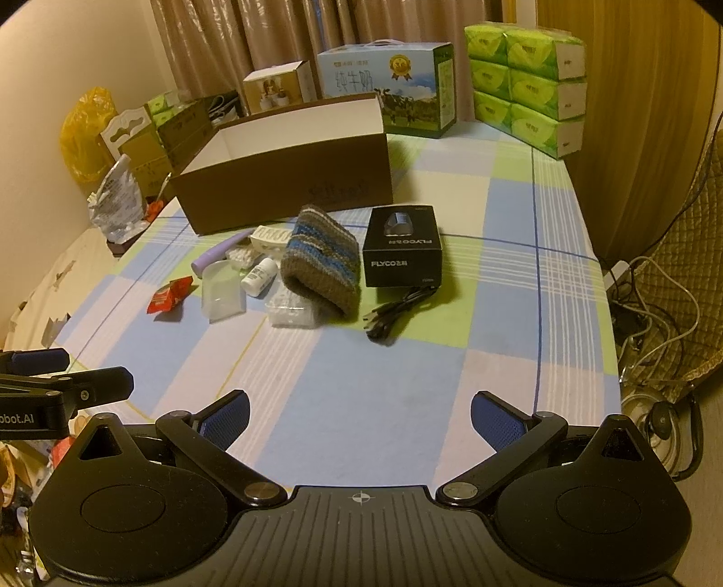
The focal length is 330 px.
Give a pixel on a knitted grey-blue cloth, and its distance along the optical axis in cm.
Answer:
[323, 262], 35.0 cm

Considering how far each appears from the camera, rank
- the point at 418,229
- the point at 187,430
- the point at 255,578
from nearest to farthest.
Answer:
the point at 255,578 → the point at 187,430 → the point at 418,229

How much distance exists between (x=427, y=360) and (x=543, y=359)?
115 mm

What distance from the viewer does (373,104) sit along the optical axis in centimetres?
57.7

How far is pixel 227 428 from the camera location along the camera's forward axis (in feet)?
0.34

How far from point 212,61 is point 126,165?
0.94m

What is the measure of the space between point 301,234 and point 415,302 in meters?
0.14

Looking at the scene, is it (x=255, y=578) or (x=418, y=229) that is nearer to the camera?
(x=255, y=578)

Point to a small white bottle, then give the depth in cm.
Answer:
(261, 277), 39.5 cm

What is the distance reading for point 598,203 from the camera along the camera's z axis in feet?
2.38

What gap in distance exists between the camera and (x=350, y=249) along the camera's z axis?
408 millimetres

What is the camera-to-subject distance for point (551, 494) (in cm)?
5.0

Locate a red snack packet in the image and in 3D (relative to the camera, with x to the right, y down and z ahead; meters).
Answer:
(170,295), at (-0.248, -0.022, 0.391)

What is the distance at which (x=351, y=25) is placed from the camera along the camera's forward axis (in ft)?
3.74

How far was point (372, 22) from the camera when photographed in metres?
1.10

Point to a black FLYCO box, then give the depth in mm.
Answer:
(402,246), 328 mm

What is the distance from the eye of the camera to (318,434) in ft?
0.91

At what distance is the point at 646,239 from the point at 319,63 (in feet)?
3.35

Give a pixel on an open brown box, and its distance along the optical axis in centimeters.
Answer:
[280, 194], 47.7 centimeters

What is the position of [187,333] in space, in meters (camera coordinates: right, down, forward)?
(-0.214, 0.027, 0.380)

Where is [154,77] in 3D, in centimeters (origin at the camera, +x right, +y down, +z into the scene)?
(-128.8, -146.2, 142.9)

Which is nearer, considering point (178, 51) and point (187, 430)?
point (187, 430)

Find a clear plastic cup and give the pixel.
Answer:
[220,294]
